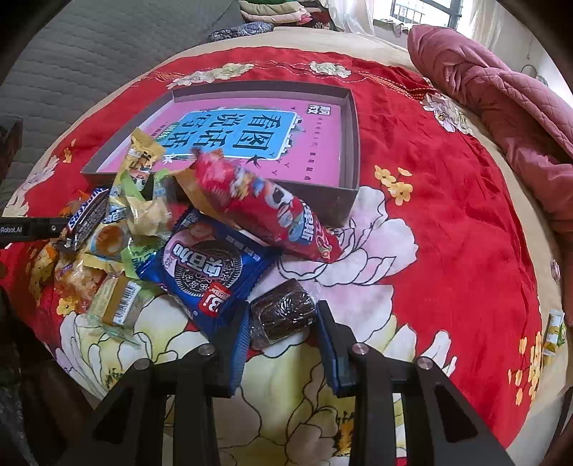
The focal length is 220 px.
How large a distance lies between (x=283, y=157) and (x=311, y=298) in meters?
0.142

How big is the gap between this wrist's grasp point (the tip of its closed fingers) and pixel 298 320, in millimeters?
22

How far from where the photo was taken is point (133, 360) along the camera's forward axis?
4.12 inches

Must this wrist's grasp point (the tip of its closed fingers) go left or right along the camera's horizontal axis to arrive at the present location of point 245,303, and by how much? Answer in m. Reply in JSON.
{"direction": "left", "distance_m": 0.021}

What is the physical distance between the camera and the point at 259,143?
0.689ft

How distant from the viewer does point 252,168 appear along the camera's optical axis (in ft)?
0.619

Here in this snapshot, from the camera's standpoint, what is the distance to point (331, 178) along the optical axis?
17.9cm

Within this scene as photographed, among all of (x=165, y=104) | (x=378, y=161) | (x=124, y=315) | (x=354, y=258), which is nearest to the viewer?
(x=124, y=315)

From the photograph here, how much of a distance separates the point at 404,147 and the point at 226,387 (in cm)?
27.2

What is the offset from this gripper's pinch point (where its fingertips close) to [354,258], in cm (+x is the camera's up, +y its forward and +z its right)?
(3.1, 1.5, 4.7)

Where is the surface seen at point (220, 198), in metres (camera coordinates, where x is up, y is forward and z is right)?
(0.022, 0.087, -0.026)

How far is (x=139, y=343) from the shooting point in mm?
112

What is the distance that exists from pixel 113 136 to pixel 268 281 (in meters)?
0.291

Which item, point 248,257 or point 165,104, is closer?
point 248,257

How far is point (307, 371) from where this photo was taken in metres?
0.104

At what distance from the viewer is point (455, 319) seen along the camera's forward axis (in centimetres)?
11.1

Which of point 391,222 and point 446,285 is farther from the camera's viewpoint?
point 391,222

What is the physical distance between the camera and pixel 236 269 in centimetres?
12.3

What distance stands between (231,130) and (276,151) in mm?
73

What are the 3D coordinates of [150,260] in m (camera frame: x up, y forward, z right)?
(-0.007, 0.125, -0.088)

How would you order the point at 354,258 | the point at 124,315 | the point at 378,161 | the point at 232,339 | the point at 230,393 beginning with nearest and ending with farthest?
the point at 230,393 → the point at 232,339 → the point at 124,315 → the point at 354,258 → the point at 378,161

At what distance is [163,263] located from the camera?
123 mm

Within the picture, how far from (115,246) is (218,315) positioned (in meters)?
0.105

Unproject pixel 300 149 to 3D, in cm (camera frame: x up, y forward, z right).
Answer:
(10.2, 20.4, 1.7)

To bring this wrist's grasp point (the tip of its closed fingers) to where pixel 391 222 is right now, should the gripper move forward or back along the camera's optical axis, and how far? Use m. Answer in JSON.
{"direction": "forward", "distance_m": 0.029}

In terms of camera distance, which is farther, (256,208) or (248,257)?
(248,257)

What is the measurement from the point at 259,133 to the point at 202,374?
236 millimetres
